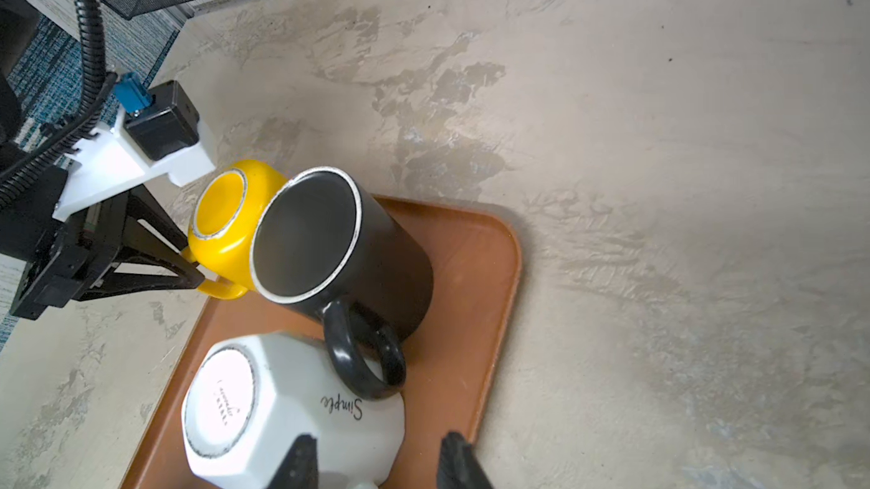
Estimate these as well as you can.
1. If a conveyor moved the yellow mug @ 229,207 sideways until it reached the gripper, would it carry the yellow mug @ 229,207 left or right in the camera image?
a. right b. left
a
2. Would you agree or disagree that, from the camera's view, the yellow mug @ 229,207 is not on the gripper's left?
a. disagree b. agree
a
